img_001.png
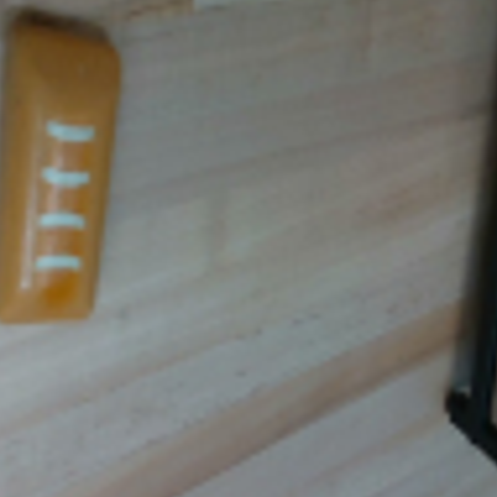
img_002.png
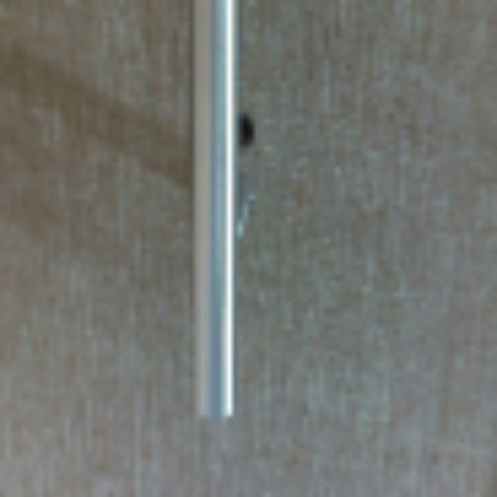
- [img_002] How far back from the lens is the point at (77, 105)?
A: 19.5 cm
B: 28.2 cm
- A
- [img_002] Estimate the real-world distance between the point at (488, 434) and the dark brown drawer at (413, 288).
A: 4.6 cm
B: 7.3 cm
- A
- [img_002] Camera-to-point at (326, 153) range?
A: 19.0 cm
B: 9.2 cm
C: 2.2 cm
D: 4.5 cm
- A
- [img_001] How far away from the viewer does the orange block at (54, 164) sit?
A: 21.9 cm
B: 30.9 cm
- B
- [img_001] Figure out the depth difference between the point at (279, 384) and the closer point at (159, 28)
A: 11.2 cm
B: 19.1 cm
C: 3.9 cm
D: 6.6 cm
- A
